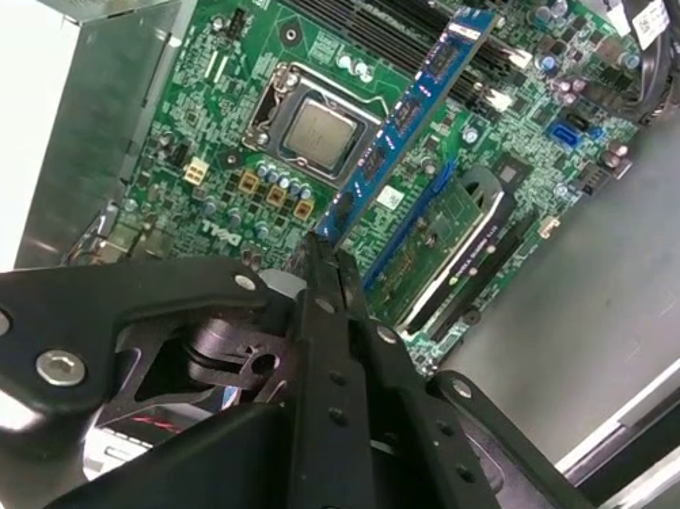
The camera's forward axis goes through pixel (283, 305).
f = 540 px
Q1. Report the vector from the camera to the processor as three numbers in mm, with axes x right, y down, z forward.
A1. [24, -99, 300]

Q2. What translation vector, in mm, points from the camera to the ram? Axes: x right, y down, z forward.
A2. [38, -60, 175]

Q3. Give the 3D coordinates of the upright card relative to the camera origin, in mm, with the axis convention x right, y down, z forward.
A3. [84, -30, 264]

